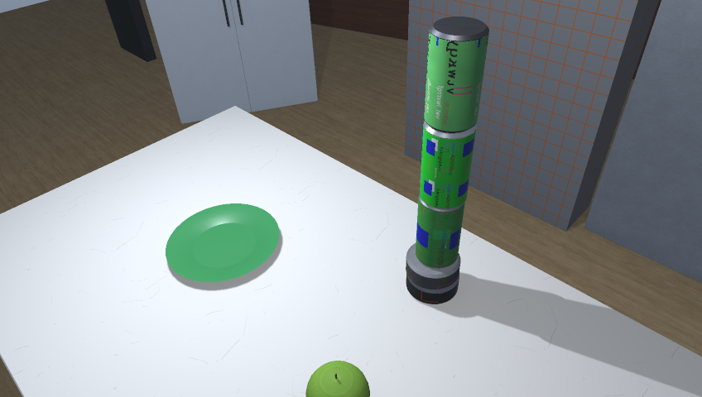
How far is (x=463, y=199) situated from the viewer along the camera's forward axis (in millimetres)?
693

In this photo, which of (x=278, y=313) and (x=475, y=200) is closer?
(x=278, y=313)

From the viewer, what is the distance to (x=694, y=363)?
2.334ft

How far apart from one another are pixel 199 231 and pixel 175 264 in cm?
9.4

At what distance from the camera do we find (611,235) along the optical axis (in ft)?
5.813

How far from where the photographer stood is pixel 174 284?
865 millimetres

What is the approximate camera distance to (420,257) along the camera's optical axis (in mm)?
776

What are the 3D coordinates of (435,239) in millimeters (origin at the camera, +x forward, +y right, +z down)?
(734, 123, 59)

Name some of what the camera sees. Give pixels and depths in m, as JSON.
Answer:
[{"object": "can", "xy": [438, 235], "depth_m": 0.727}, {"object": "plate", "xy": [222, 242], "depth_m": 0.935}]

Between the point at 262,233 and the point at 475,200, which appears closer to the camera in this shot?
the point at 262,233

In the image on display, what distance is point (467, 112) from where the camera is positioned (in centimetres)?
59.9

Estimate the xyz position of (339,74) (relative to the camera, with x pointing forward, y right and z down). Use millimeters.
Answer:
(2899, -64, -708)

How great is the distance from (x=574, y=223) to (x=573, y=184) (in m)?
0.217

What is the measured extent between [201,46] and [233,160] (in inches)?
55.04

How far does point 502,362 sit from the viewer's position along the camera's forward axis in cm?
72.5

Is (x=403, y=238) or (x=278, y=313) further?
(x=403, y=238)

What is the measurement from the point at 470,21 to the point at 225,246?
0.585 metres

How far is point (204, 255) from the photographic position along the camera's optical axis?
91.0cm
